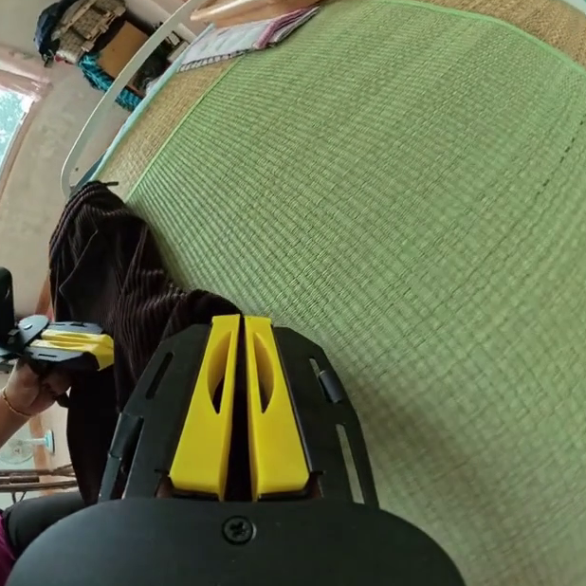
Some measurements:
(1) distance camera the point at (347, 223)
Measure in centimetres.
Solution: 23.8 centimetres
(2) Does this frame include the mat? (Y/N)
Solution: Y
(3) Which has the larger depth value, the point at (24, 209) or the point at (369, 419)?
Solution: the point at (24, 209)
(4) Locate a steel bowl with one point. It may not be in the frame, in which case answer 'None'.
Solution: None
